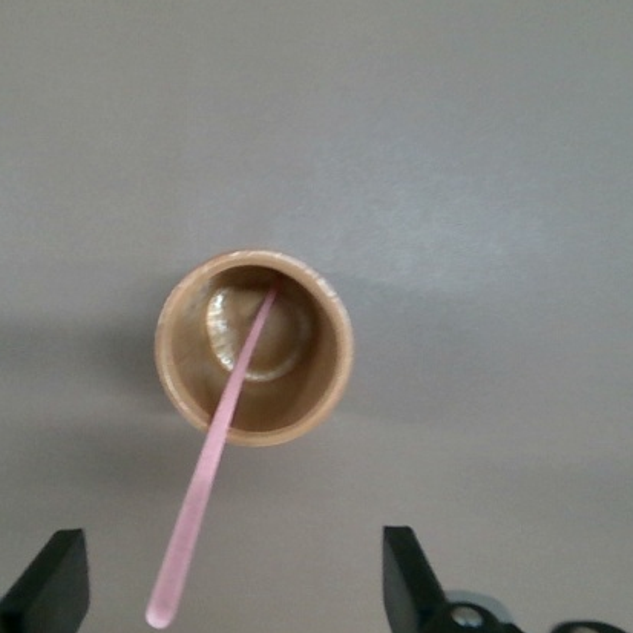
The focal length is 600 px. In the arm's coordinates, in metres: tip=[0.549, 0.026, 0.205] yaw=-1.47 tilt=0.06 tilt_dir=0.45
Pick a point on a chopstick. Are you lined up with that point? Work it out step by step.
Chopstick: pixel (215, 452)
Where the gripper would land: (259, 405)
Offset right in the image ≈ -0.011 m
Offset up in the image ≈ 0.012 m (measured in the arm's xy plane; from this camera angle, the point appears below the landing spot)
Image right, in the arm's axes = (cos(yaw), sin(yaw)) = (cos(-1.47), sin(-1.47)) = (0.101, -0.995)
Image up, in the arm's axes = (-sin(yaw), cos(yaw)) = (0.995, 0.101)
Move = offset right × image right + offset up × image up = -0.011 × (0.101, -0.995) + 0.012 × (0.995, 0.101) = (0.011, 0.012) m
New position = tip + move = (0.549, 0.026) + (0.011, 0.012) = (0.560, 0.038) m
Distance to move = √(0.011² + 0.012²) = 0.016 m
Lined up (within 0.02 m)? 0.016 < 0.02, so yes
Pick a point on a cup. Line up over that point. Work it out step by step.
Cup: pixel (333, 371)
Where the gripper would land: (259, 405)
Offset right in the image ≈ 0.036 m
Offset up in the image ≈ 0.036 m
Image right, in the arm's axes = (cos(yaw), sin(yaw)) = (cos(-1.47), sin(-1.47)) = (0.101, -0.995)
Image up, in the arm's axes = (-sin(yaw), cos(yaw)) = (0.995, 0.101)
Move = offset right × image right + offset up × image up = 0.036 × (0.101, -0.995) + 0.036 × (0.995, 0.101) = (0.039, -0.032) m
New position = tip + move = (0.549, 0.026) + (0.039, -0.032) = (0.588, -0.006) m
Distance to move = √(0.039² + (-0.032)²) = 0.050 m
Lined up before moving (within 0.02 m)? 0.050 ≥ 0.02, so no
